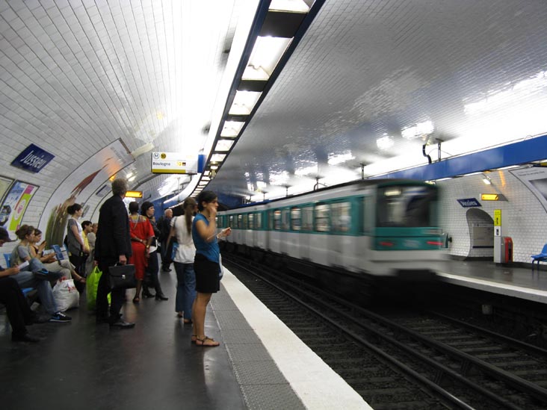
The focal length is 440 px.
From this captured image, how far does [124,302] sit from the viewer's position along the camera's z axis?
6.60m

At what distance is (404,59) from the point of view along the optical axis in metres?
8.12

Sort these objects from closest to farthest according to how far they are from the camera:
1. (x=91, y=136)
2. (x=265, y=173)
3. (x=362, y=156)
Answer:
(x=91, y=136) < (x=362, y=156) < (x=265, y=173)

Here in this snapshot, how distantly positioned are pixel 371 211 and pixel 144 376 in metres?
5.66

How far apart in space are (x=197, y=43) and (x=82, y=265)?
4.57 metres

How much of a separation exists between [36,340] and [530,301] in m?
8.04

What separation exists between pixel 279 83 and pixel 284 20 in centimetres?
308

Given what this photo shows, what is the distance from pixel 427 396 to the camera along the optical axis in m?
4.41

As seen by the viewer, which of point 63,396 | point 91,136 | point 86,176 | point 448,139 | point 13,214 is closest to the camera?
point 63,396

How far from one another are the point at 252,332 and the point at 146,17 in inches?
176

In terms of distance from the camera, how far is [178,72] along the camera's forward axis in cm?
864

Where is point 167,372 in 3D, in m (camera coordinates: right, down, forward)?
(-0.83, 1.30, 3.43)

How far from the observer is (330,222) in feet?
32.0

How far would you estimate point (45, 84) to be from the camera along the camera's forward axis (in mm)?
6137

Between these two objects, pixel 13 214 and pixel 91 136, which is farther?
pixel 91 136

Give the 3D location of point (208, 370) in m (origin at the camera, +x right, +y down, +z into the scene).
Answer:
(-0.52, 1.31, 3.50)

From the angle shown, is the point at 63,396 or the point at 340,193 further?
the point at 340,193

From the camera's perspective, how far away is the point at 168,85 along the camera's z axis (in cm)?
916

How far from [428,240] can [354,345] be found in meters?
3.15

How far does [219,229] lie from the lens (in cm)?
2788

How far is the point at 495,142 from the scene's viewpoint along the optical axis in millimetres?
13539

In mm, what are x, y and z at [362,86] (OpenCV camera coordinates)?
(1945, -2588, 9602)

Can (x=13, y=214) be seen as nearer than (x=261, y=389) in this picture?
No
